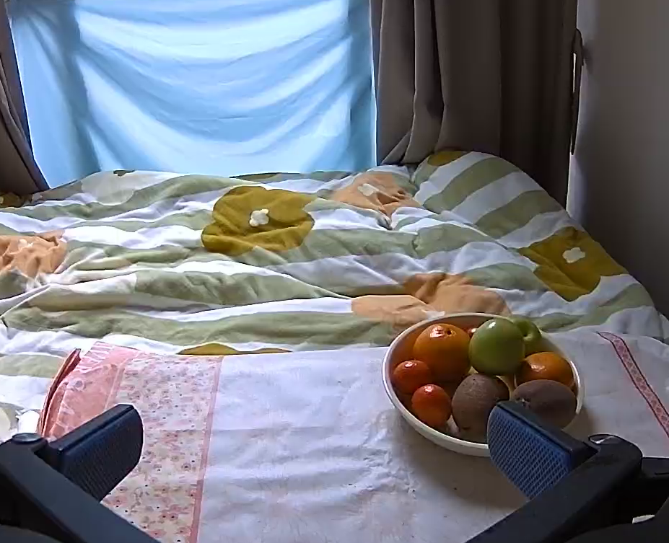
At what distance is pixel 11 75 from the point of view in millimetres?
1387

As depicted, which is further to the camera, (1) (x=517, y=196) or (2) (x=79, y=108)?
(2) (x=79, y=108)

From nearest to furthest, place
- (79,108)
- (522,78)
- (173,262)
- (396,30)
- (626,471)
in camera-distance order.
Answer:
(626,471)
(173,262)
(396,30)
(522,78)
(79,108)

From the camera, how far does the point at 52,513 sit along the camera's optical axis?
69mm

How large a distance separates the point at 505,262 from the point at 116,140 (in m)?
1.282

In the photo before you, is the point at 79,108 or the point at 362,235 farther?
the point at 79,108

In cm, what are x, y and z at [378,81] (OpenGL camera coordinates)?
(12.6, 53.6, -145.0)

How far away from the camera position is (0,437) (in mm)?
688

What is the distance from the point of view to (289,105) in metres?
1.654

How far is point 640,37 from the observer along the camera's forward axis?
43.34 inches

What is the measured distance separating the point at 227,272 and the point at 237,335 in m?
0.183

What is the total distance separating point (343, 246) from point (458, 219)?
0.360 m

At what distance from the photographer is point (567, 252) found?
3.522ft

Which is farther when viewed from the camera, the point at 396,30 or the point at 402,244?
the point at 396,30

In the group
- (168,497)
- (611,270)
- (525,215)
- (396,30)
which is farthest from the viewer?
(396,30)

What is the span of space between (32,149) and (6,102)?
22.9 cm

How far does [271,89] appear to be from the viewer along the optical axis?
1627 mm

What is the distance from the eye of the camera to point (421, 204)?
1379 mm

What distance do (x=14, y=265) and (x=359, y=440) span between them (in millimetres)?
956

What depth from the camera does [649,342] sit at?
0.561 metres

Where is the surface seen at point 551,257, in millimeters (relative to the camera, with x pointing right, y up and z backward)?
(467, 33, -1092)

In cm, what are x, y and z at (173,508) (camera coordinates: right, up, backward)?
(-13.3, -19.7, -40.3)

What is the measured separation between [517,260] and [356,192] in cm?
48.1
